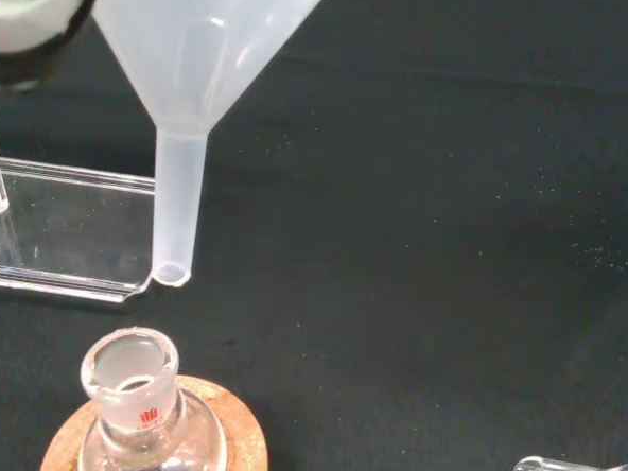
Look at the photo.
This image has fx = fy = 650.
Input: please estimate depth for the spot at pixel (128, 449)
Output: approximately 0.206 m
Input: Do you think the spot at pixel (102, 364) or the spot at pixel (571, 6) is closer to the camera?
Output: the spot at pixel (102, 364)
Input: Which has the larger distance to the camera, the spot at pixel (433, 50) or the spot at pixel (242, 177)?
Output: the spot at pixel (433, 50)
Input: How far away does the spot at pixel (369, 45) sit from the point where this was shot?
Output: approximately 0.607 m
Input: Find the depth of the spot at pixel (54, 117).
Output: approximately 0.461 m
